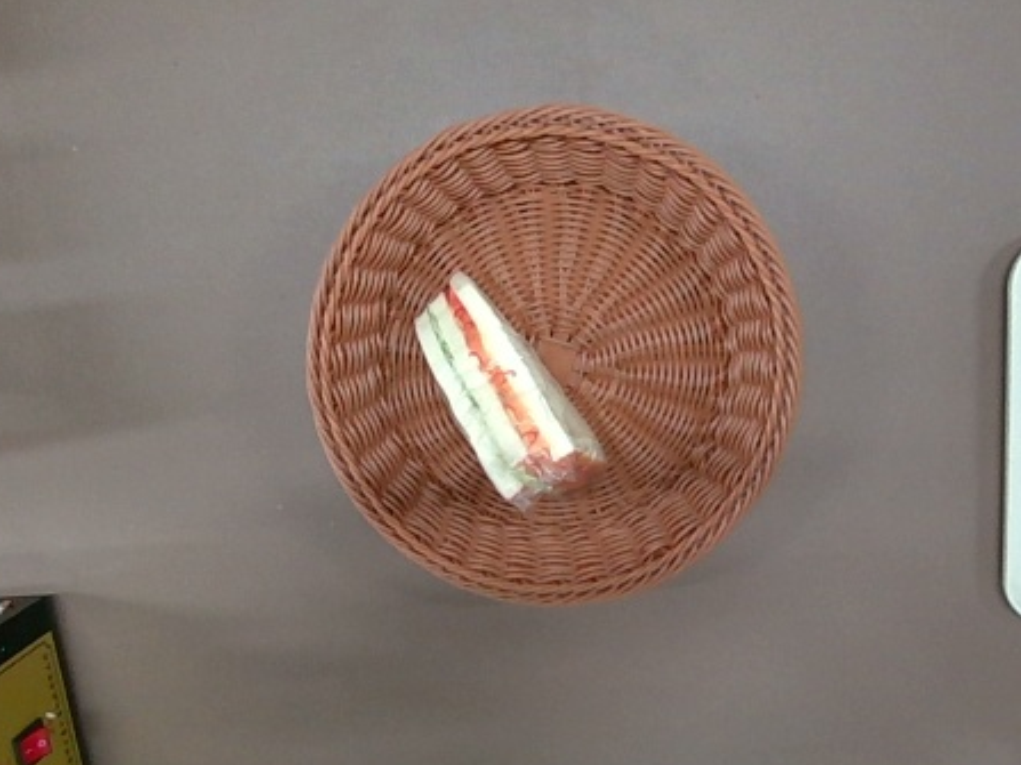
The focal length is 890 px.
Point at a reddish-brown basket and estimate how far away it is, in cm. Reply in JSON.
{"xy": [604, 234], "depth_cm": 54.2}
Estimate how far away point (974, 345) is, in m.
0.573
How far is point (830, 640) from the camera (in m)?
0.626
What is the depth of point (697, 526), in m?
0.552
